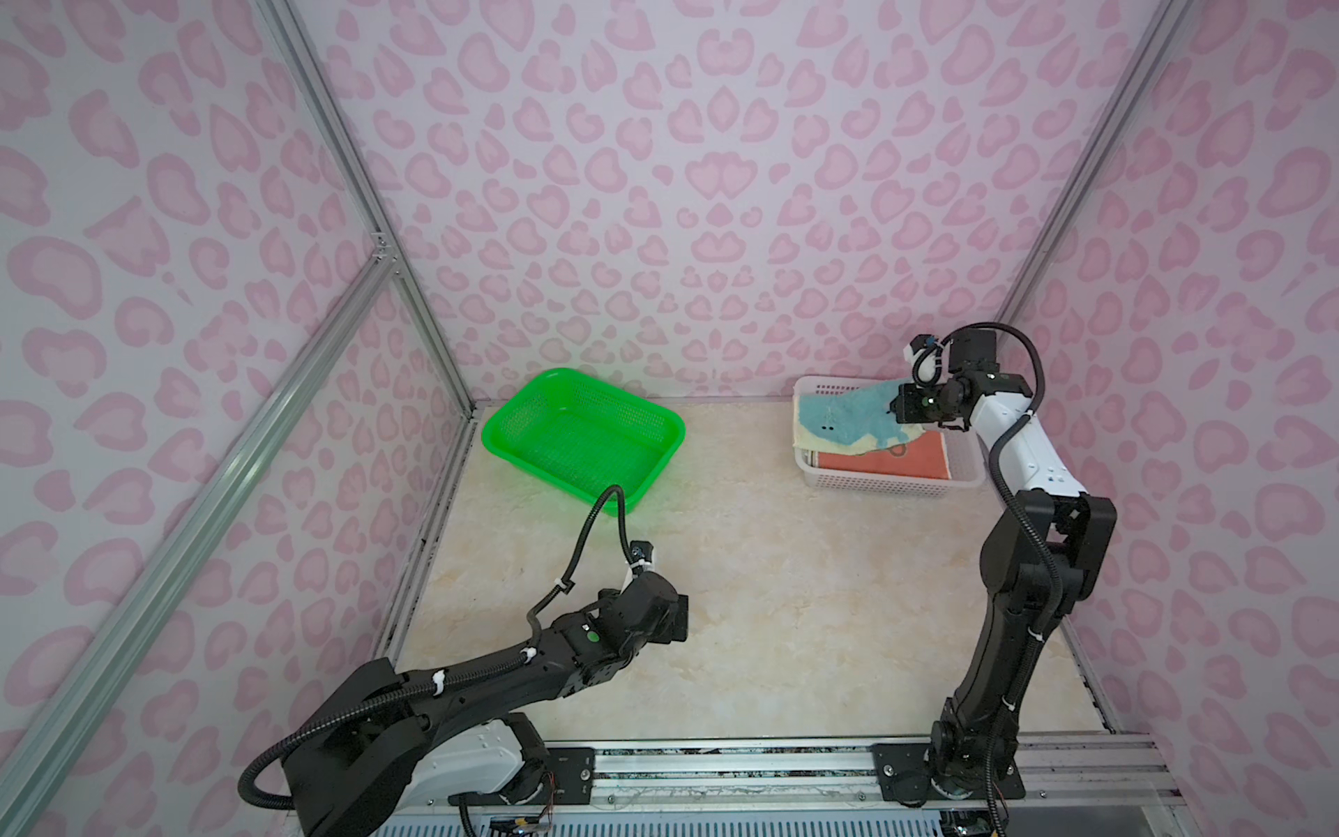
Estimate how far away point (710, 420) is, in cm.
120.8
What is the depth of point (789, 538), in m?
1.004
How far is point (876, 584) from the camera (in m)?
0.940
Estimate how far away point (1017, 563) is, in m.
0.556
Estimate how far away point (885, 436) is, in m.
0.954
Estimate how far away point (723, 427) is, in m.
1.190
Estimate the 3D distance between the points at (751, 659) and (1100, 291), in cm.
83.7
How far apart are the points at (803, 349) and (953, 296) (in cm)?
31.5
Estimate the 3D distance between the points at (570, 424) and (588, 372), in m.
0.128
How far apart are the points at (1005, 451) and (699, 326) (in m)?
0.678
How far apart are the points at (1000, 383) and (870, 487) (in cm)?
36.8
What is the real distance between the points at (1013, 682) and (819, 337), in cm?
74.4
